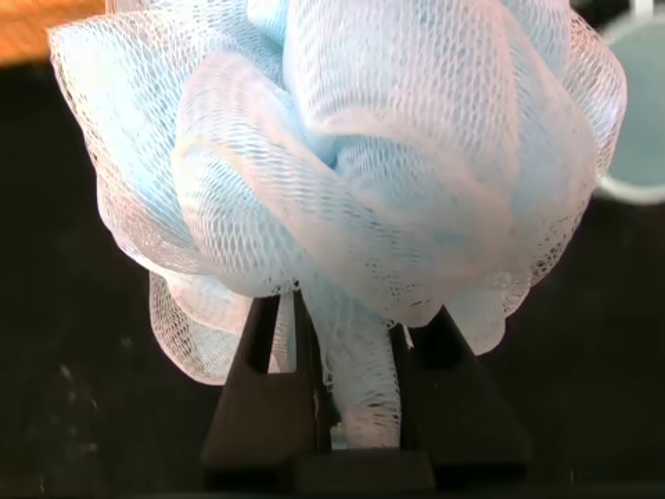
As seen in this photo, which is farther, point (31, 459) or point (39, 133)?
point (31, 459)

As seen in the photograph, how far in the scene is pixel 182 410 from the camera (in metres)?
0.281

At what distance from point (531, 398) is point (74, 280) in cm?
31.5

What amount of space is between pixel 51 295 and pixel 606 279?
1.194 feet

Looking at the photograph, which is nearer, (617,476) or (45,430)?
(45,430)

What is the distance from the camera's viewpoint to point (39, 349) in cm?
25.9

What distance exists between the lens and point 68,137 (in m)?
0.246

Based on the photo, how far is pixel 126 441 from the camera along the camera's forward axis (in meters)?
0.278

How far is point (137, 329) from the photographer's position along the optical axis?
26.9 cm

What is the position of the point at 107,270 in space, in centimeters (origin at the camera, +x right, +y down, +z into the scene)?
(-13.7, 1.3, 26.1)

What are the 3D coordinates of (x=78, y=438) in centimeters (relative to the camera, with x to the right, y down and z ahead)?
(-16.2, 12.1, 27.2)

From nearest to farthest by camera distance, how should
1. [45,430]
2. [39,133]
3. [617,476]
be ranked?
[39,133] < [45,430] < [617,476]

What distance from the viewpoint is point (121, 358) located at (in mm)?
269

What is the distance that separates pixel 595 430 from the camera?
13.39 inches

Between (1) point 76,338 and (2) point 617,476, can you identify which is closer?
(1) point 76,338

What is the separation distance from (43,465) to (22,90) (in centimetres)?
23.1

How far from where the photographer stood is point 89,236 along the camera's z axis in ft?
0.841

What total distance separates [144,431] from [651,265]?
0.363m

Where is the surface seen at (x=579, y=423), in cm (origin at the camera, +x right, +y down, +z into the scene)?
(17.8, 12.6, 33.7)

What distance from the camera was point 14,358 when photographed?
0.256m

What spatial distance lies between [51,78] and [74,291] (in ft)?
0.408

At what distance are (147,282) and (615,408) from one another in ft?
1.118

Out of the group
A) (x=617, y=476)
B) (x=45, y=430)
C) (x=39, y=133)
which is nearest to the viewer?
(x=39, y=133)
